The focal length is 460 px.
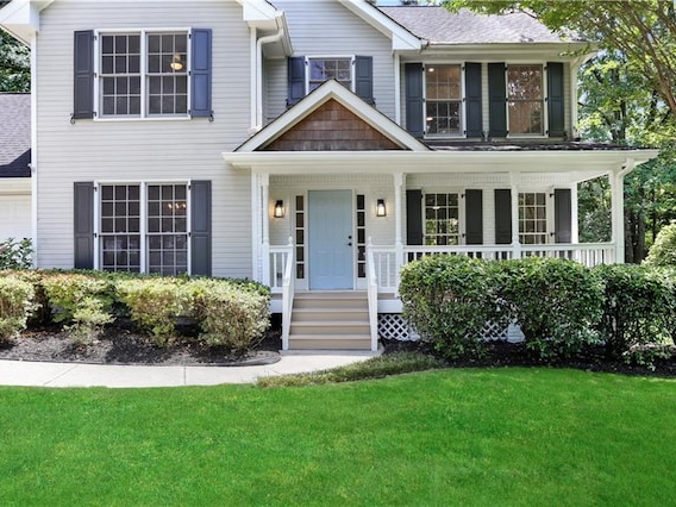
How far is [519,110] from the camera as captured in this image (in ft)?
34.4

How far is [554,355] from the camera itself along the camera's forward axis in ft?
21.2

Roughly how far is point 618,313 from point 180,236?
7567 mm

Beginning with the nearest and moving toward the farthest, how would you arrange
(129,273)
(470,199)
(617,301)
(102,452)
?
(102,452), (617,301), (129,273), (470,199)

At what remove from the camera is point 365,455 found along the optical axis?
365cm

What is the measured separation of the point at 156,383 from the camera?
220 inches

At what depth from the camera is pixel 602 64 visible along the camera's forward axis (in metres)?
12.1

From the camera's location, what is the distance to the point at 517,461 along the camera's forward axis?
11.8 feet

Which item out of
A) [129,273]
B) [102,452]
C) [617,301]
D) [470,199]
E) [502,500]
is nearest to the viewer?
[502,500]

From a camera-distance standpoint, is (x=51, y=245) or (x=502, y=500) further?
(x=51, y=245)

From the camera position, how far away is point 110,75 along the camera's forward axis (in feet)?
29.5

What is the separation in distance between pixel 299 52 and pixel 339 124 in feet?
9.35

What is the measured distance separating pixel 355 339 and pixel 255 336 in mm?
1609

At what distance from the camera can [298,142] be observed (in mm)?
8707

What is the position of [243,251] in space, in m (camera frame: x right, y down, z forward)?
(-1.84, -0.04, 9.03)

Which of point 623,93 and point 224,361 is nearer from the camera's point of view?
point 224,361

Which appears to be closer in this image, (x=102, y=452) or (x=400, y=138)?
(x=102, y=452)

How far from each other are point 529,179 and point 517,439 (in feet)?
25.2

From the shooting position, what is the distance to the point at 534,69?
34.5 feet

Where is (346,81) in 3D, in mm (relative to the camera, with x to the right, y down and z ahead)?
(202, -3883, 10444)

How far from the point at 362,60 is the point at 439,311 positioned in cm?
648

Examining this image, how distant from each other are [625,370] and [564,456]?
10.5 feet

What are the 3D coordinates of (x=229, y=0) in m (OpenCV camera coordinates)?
(-2.12, -4.93, 9.03)
